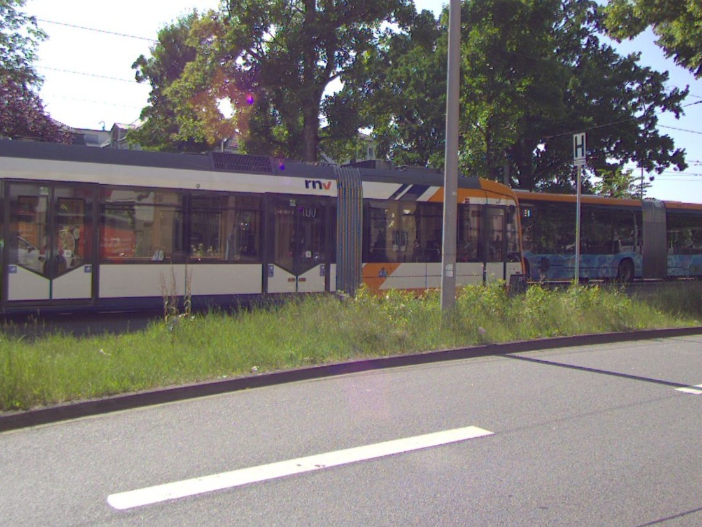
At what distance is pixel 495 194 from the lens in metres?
17.0

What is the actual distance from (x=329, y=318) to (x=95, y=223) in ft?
17.6

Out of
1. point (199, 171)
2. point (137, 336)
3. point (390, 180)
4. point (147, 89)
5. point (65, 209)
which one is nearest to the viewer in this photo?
point (137, 336)

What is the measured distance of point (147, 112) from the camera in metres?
41.6

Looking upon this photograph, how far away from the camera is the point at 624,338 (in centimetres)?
1004

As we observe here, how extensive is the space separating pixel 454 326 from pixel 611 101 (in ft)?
152

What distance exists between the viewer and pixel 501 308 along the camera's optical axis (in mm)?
10717

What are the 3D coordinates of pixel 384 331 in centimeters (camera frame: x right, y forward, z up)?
(46, 889, -91)

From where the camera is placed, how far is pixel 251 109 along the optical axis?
23307 millimetres

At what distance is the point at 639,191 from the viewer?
32.5 meters

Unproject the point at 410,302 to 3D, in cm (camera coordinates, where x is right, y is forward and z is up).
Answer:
(94, 1017, -59)

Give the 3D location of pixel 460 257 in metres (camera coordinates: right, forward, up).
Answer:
(2.81, 16.42, 0.15)

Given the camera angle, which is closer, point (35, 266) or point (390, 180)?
point (35, 266)

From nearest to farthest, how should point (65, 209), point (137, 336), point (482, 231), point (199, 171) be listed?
point (137, 336), point (199, 171), point (65, 209), point (482, 231)

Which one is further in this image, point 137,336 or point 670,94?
point 670,94

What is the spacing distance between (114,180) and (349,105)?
1433 centimetres

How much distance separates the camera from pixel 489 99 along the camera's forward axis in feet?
90.5

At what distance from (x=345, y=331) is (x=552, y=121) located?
4179 centimetres

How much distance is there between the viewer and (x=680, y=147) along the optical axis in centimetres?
4900

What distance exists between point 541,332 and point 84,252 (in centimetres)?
812

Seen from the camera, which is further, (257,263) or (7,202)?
(257,263)

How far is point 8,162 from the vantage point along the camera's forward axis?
10681 millimetres

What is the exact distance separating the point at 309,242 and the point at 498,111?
1644cm
